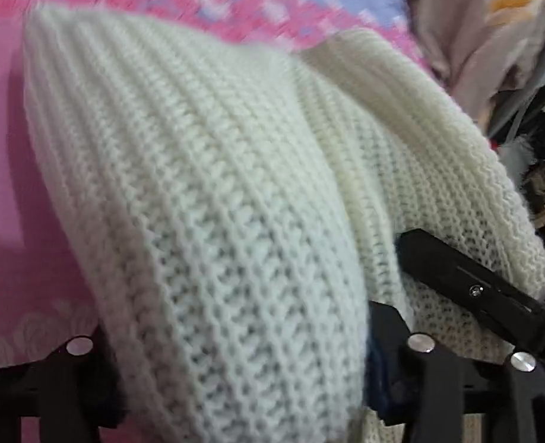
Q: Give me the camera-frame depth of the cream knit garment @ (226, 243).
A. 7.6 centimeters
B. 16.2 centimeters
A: A
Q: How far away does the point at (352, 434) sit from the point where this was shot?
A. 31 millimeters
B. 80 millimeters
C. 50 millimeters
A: B
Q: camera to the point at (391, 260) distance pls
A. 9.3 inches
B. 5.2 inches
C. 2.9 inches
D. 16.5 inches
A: B
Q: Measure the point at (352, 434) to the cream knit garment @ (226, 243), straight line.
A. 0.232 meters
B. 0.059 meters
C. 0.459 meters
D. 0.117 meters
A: B
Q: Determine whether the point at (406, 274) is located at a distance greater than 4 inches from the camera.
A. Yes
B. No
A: A
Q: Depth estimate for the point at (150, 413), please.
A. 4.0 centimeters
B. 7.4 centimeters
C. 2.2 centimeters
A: B
